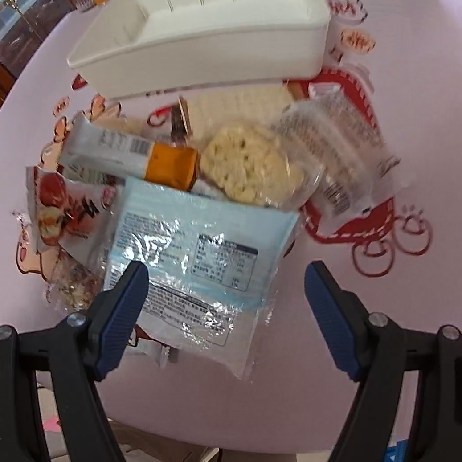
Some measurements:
### Rotate this image 180 degrees: would the orange-ended wrapped bar at (132, 158) then appear higher than the pale blue foil packet at (199, 260)?
no

### If this image were a map with north pointing down, which of the orange-ended wrapped bar at (132, 158) or the pale blue foil packet at (199, 260) would lie further north?
the pale blue foil packet

